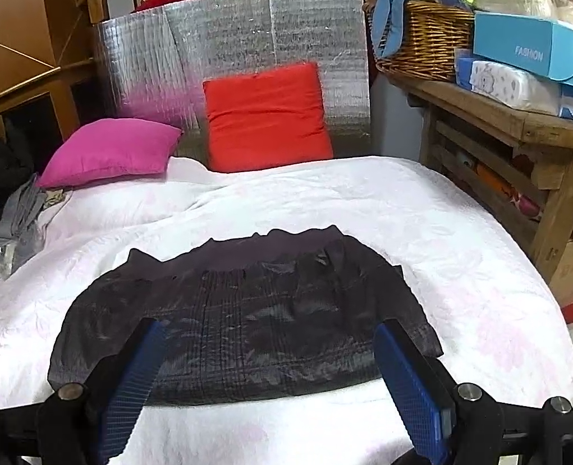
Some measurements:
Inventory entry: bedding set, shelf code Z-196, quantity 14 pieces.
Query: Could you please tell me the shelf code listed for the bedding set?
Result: Z-196
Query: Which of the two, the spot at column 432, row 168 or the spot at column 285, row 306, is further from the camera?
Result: The spot at column 432, row 168
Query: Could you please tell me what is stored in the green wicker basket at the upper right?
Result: The wicker basket is brown rather than green, and its contents can't be clearly seen.
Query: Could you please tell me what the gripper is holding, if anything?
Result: The gripper isn't holding anything; its jaws are open and empty.
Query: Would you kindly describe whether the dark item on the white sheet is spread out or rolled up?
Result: It is spread out across the sheet, with some wrinkles.
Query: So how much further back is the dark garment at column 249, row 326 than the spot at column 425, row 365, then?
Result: 349 millimeters
